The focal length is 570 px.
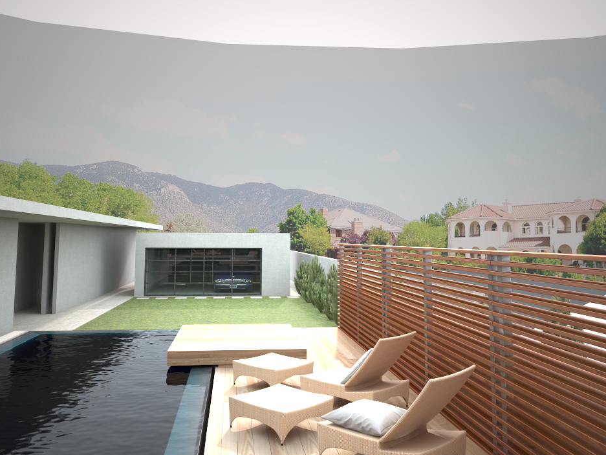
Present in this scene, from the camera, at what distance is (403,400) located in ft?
22.2

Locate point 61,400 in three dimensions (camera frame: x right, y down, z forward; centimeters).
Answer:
(-276, 197, 670)

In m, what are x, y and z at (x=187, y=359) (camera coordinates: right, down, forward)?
(-1.64, 1.87, 8.32)

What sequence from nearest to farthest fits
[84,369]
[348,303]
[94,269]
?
[84,369] < [348,303] < [94,269]

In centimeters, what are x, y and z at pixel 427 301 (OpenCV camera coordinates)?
(142, 83, 660)

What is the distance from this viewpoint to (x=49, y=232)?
19021 millimetres

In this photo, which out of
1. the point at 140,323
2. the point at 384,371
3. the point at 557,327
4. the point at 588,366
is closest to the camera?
the point at 588,366

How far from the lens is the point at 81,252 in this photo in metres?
21.9

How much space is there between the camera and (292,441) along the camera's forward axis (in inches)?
213

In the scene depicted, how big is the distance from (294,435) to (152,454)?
1.30 meters

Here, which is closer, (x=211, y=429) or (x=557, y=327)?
(x=557, y=327)

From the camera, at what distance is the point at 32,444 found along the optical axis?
17.3ft

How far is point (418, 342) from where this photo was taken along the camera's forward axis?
6.94 meters

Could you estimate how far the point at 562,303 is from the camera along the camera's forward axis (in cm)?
404

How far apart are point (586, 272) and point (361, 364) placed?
304 centimetres

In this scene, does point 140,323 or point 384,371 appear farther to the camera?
point 140,323

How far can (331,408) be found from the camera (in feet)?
18.9

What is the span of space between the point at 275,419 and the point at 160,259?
20.9 m

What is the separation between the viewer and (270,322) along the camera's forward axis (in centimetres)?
1723

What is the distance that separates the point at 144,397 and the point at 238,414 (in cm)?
167

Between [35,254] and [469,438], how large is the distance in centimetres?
1932

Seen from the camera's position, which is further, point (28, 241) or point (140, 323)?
point (28, 241)

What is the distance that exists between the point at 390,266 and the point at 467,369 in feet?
11.5
